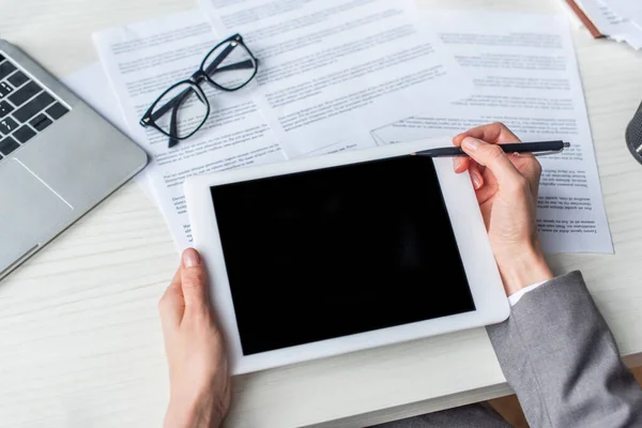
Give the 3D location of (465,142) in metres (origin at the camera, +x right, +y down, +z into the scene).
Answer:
(0.15, -0.08, 0.64)

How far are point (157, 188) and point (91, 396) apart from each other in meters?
0.23

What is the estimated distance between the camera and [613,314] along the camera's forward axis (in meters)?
0.64

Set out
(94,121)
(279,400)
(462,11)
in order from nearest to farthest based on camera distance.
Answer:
1. (279,400)
2. (94,121)
3. (462,11)

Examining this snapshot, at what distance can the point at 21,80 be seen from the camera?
71 cm

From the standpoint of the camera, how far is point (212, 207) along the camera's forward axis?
0.60 metres

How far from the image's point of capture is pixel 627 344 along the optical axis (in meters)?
0.63

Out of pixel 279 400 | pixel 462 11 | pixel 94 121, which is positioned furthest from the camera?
pixel 462 11

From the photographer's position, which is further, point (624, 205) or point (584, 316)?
point (624, 205)

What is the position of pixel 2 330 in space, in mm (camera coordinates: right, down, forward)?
(-321, 117, 611)

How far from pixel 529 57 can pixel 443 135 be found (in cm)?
19

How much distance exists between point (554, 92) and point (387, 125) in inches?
9.0

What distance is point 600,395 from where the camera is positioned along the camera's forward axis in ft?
1.89

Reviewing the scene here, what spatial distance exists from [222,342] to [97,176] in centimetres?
25

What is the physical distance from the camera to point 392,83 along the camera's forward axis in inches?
30.6

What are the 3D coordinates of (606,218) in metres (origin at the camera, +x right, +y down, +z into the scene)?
(0.33, 0.01, 0.70)

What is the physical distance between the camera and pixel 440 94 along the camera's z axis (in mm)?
771

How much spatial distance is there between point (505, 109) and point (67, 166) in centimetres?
53

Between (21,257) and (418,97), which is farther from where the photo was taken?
(418,97)

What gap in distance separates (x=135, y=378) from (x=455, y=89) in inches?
20.1

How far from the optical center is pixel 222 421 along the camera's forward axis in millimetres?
579

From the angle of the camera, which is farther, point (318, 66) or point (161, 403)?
point (318, 66)

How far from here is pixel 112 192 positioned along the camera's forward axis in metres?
0.68
